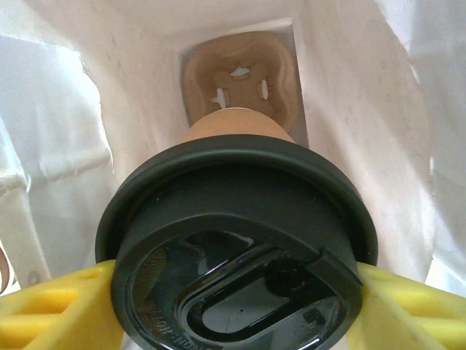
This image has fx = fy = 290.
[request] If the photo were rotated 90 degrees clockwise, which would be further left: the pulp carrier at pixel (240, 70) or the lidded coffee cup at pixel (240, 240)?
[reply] the lidded coffee cup
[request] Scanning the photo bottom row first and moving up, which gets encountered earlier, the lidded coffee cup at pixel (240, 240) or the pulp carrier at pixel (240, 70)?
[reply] the lidded coffee cup
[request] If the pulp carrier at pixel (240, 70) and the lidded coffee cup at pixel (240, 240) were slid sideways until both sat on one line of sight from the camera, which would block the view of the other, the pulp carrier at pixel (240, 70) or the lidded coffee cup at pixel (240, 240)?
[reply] the lidded coffee cup
